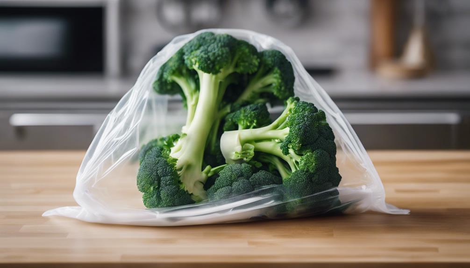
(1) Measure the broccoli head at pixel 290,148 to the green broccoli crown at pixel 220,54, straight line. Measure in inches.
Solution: 4.8
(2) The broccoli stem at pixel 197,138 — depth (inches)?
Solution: 30.5
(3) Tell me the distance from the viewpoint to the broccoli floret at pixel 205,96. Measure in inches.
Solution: 31.6
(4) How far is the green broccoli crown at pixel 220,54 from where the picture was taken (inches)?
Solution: 31.4
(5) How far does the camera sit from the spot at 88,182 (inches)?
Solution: 30.1
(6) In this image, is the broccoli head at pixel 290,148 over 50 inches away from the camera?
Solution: nope
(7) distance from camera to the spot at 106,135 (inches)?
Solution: 31.0
